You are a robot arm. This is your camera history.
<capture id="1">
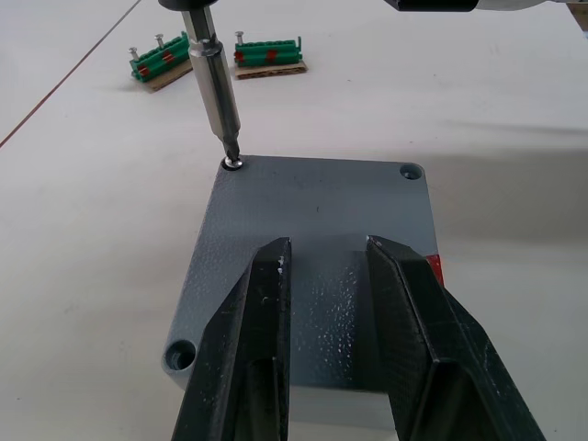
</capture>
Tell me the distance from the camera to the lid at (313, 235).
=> 4.3 in.
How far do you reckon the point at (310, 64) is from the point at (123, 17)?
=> 7.9 in.
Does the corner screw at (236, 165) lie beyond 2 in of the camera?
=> Yes.
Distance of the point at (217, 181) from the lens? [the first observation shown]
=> 4.8 in.
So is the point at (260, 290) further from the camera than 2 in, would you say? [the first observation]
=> Yes.
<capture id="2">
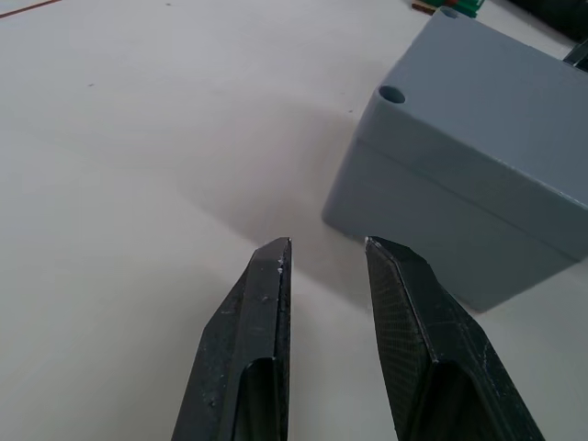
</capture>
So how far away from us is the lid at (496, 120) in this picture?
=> 4.0 in.
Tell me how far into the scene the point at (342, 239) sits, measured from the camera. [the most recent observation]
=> 5.4 in.
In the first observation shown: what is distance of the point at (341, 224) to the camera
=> 4.4 in.
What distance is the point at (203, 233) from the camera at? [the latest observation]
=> 5.0 in.
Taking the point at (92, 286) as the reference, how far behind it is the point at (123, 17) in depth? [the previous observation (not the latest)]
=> 6.7 in.
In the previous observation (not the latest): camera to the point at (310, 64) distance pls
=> 10.7 in.
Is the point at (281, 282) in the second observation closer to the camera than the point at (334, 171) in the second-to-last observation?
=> Yes.
